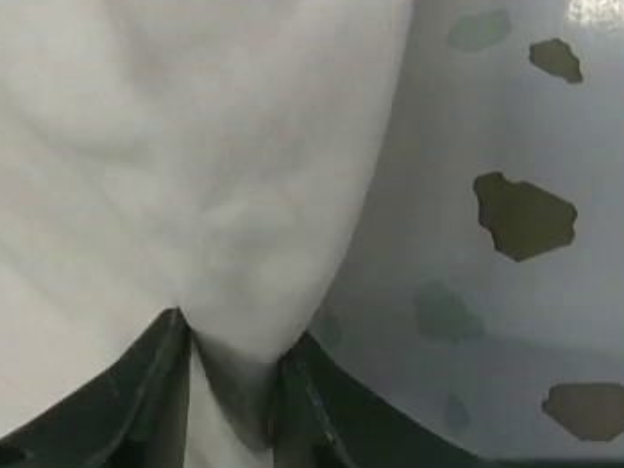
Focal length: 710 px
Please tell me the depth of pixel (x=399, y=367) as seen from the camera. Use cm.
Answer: Approximately 15.2cm.
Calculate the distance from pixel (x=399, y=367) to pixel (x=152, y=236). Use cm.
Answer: About 5.9cm apart.
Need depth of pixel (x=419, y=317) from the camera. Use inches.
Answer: Depth: 5.8in.
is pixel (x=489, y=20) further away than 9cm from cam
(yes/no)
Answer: Yes
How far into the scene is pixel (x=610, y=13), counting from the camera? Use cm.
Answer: Maybe 12.5cm.
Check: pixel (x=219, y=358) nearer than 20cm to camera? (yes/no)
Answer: Yes
